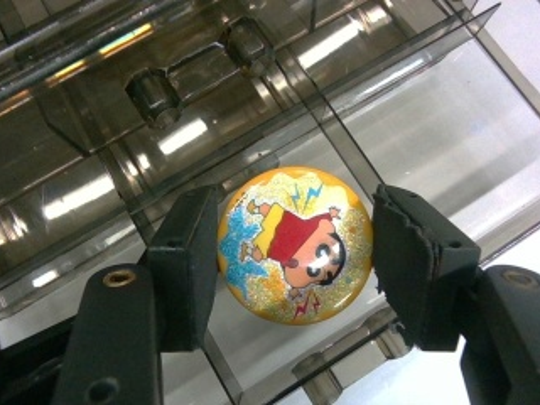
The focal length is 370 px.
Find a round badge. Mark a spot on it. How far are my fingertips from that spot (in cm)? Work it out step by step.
Where the fingertips would meet: at (294, 223), depth ≈ 11.2 cm
Round badge: at (294, 237), depth ≈ 9.1 cm
Ahead = object depth − fingertip depth = 9.1 − 11.2 = -2.1 cm
Right of the fingertips ≈ -0.2 cm
Down from the fingertips ≈ 0.2 cm
Straight-line distance = √(ahead² + right² + down²) = √((-2.1)² + (-0.2)² + 0.2²) = 2.1 cm
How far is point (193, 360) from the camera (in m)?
0.147
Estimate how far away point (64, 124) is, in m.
0.084
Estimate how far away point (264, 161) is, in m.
0.160
